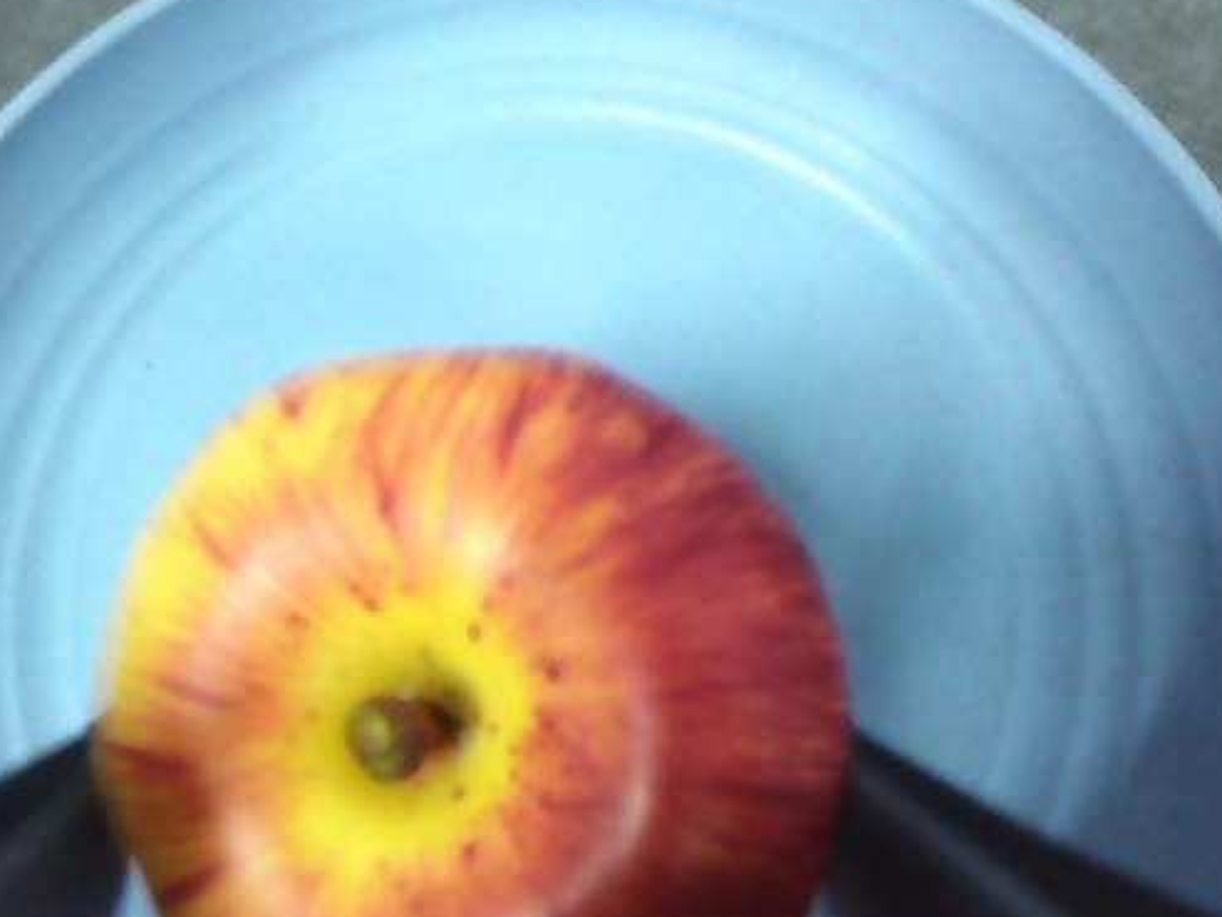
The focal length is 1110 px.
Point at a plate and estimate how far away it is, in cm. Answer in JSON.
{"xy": [769, 169], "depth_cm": 17.3}
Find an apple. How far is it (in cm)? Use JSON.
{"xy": [472, 734], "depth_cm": 9.7}
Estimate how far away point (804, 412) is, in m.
0.165
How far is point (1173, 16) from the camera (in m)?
0.176
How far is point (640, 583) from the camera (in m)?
0.097
